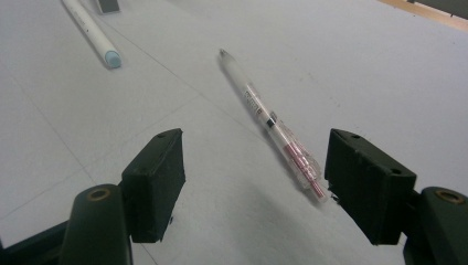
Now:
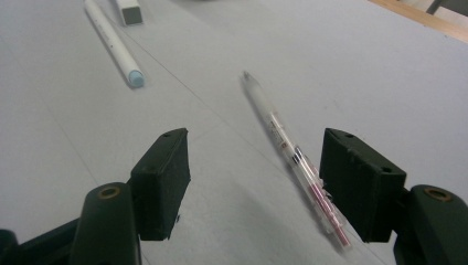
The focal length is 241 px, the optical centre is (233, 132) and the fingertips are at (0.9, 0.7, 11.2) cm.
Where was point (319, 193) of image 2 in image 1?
[294, 151]
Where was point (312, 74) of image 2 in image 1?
[288, 51]
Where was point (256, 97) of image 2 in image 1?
[232, 72]
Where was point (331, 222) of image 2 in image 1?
[306, 177]
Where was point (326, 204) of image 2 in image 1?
[300, 161]
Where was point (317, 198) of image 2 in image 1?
[292, 156]
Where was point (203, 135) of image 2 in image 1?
[180, 107]
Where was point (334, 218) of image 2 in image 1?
[309, 172]
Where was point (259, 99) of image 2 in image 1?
[235, 73]
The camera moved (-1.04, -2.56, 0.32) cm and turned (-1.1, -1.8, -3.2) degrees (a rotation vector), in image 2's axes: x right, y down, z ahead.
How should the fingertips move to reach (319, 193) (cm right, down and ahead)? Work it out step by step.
In image 1: (294, 151)
Lens distortion: small
Without the rotation = (294, 151) rotated by (1.1, 1.8, 3.2) degrees = (301, 150)
Shift in y = 150 − 193 = -43 px
Pixels from centre = 150 − 132 = 18 px
Depth = (focal length × move down − pixels from centre × move ahead) ÷ shift = (241 × (-2.56) − 18 × 0.32) ÷ (-43) = (-616.96 − 5.76) ÷ (-43) = -622.72 ÷ (-43) = 14.5 cm
Right of the camera = (x − centre x) × depth ÷ focal length = (319 − 233) × 14.5 ÷ 241 = 5.2 cm
Down from the camera = (y − centre y) × depth ÷ focal length = (193 − 132) × 14.5 ÷ 241 = 3.7 cm
From the fingertips = (right, down, depth) − fingertips = (5.2, 3.7, 14.5) − (0.9, 0.7, 11.2) = (4.3, 3.0, 3.3) cm
If I closed now, would that point be between the fingertips? no
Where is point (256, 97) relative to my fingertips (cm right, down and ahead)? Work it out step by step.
In image 1: (232, 72)
Lens distortion: small
Without the rotation = (232, 72) rotated by (1.1, 1.8, 3.2) degrees = (243, 67)
Shift in y = 67 − 97 = -30 px
Pixels from centre = 67 − 132 = -65 px
Depth = (focal length × move down − pixels from centre × move ahead) ÷ shift = (241 × (-2.56) − (-65) × 0.32) ÷ (-30) = (-616.96 − (-20.8)) ÷ (-30) = -596.16 ÷ (-30) = 19.9 cm
Right of the camera = (x − centre x) × depth ÷ focal length = (256 − 233) × 19.9 ÷ 241 = 1.9 cm
Down from the camera = (y − centre y) × depth ÷ focal length = (97 − 132) × 19.9 ÷ 241 = -2.9 cm
From the fingertips = (right, down, depth) − fingertips = (1.9, -2.9, 19.9) − (0.9, 0.7, 11.2) = (1.0, -3.6, 8.7) cm
If I closed now, would that point be between the fingertips? no
